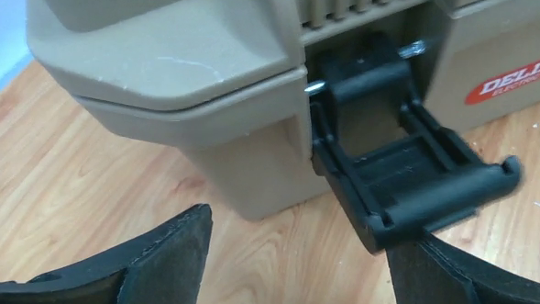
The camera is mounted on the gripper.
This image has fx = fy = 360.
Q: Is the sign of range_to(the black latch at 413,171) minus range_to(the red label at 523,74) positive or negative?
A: negative
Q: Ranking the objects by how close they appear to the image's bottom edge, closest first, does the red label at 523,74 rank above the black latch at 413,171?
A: no
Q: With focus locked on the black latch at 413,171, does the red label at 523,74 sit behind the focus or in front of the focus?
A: behind the focus
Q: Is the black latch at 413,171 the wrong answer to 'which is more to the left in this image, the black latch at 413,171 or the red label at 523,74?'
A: no
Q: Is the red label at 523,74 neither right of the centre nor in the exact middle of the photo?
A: no
